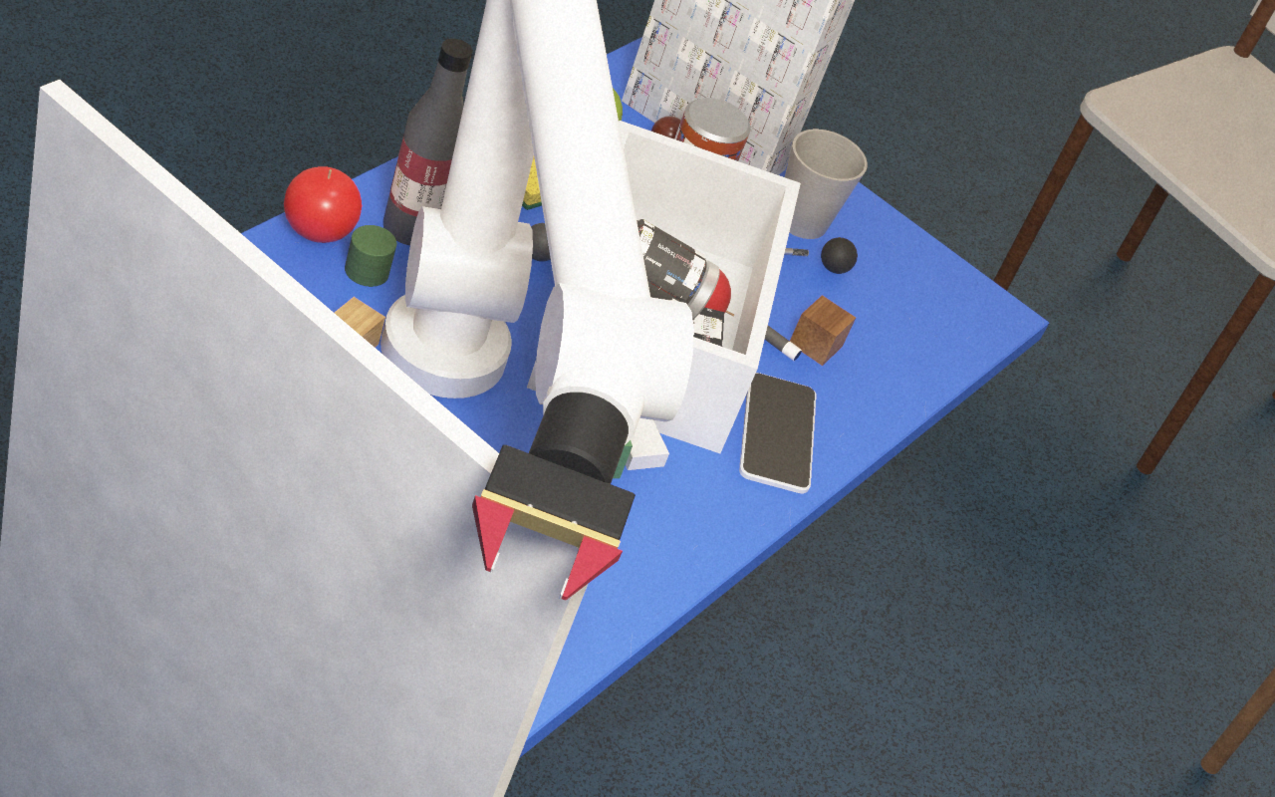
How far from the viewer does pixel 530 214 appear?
222.2 centimetres

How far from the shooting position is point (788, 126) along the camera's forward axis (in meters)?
2.302

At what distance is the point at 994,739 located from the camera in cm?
288.4

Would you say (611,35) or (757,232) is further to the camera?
(611,35)

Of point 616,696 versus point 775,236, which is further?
point 616,696

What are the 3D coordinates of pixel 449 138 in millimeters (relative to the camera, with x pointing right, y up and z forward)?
(-184, 254, 2045)

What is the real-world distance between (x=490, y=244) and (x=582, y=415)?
0.414 m

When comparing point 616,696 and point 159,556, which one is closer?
point 159,556

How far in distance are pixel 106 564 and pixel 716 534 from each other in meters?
0.584

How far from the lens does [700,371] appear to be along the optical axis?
6.501 ft

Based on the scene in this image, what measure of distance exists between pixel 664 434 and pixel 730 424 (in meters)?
0.069

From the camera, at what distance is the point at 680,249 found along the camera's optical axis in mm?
2018

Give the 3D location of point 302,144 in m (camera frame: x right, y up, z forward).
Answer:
(-0.539, 0.408, 3.364)

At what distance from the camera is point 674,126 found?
2.329 meters

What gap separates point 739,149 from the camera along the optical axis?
2245 mm

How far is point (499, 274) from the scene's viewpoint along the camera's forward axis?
191.9 cm

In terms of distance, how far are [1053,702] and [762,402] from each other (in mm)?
1065
